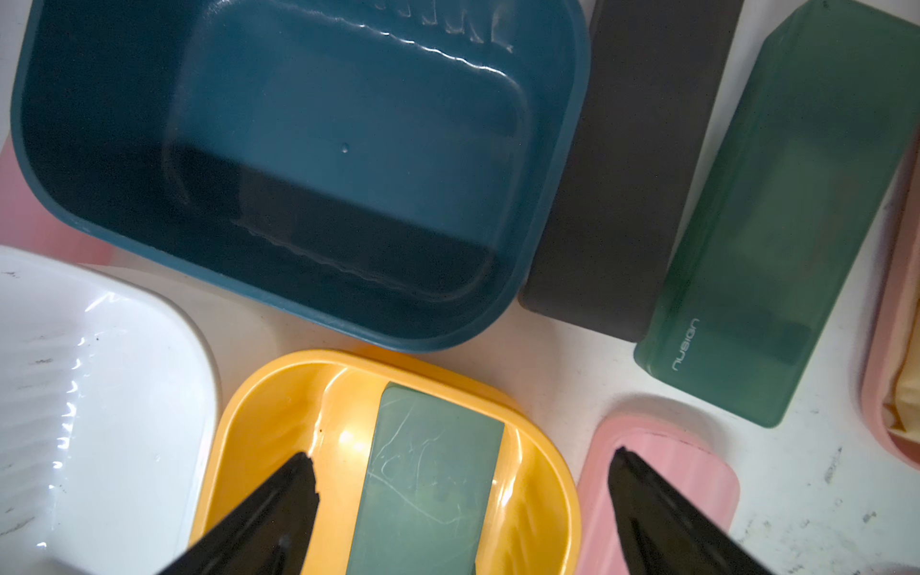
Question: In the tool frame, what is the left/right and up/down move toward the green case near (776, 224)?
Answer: right 16.0cm, then up 4.0cm

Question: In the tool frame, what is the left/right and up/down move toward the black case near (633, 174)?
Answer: right 8.7cm, then up 6.1cm

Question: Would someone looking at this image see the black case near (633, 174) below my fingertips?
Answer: no

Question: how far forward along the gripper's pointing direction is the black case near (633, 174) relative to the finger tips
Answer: 11.1cm

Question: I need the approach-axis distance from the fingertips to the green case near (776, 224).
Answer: 9.9cm

